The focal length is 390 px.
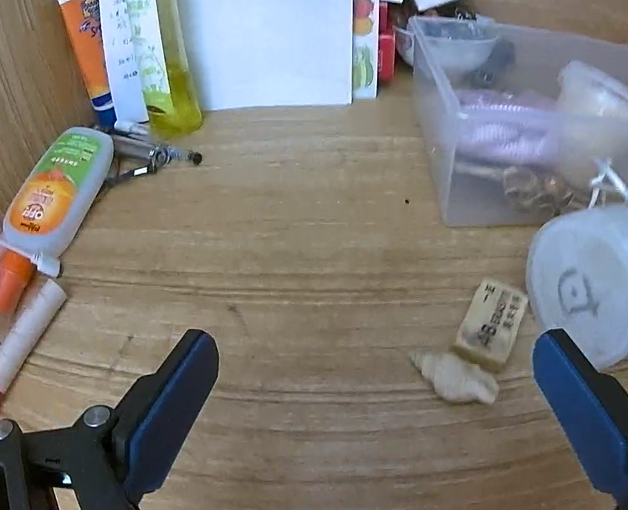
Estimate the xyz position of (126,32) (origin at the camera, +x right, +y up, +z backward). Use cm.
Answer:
(-16.0, 17.2, -25.5)

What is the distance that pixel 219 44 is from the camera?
27.5 cm

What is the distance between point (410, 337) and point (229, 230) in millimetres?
114

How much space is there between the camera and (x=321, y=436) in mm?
138

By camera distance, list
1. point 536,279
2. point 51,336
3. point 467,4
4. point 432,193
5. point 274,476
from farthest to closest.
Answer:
point 467,4 > point 432,193 > point 51,336 > point 536,279 > point 274,476

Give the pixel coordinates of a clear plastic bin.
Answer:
[504,177]

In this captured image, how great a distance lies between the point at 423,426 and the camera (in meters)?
0.135

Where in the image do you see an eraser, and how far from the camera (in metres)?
(491, 324), 0.151 metres

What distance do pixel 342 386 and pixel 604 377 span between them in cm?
10.0

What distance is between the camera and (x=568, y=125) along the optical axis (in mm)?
145

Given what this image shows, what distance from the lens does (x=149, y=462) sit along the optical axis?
0.070m

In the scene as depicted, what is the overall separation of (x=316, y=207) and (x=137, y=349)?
4.89 inches

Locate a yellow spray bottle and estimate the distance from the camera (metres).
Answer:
[155,14], 0.218 metres

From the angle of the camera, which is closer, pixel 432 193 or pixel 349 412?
pixel 349 412

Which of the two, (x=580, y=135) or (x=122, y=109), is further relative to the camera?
(x=122, y=109)

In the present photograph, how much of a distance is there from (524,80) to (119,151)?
0.340m

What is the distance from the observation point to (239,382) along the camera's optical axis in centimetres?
15.5

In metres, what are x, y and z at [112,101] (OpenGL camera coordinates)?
(-0.182, 0.127, -0.294)

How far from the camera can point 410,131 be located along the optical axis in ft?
0.889

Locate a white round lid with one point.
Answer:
(587, 290)

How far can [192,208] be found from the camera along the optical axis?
0.759 feet
